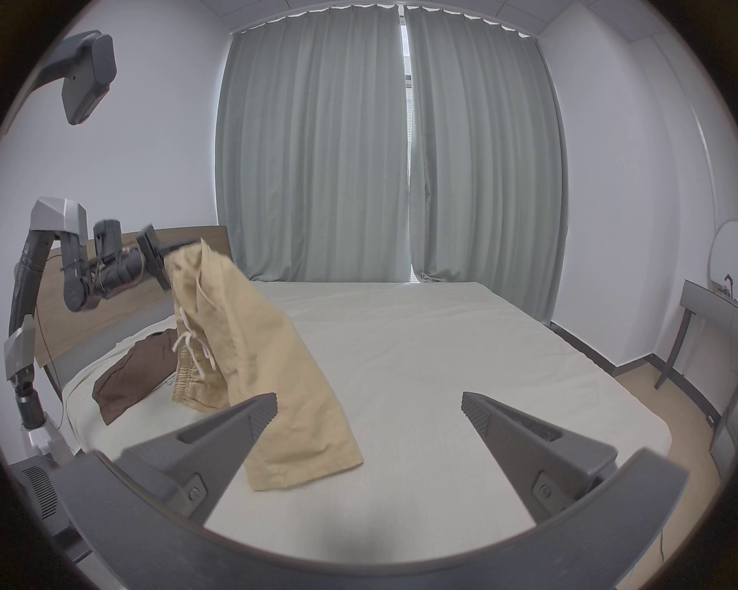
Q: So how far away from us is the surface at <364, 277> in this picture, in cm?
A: I'd say 150.2 centimetres.
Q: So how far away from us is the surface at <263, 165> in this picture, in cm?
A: I'd say 122.4 centimetres.
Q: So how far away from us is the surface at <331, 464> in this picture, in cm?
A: I'd say 26.4 centimetres.
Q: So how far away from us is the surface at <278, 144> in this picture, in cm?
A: I'd say 117.6 centimetres.
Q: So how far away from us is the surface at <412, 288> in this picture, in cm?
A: I'd say 131.5 centimetres.
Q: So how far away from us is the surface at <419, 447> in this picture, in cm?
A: I'd say 30.8 centimetres.
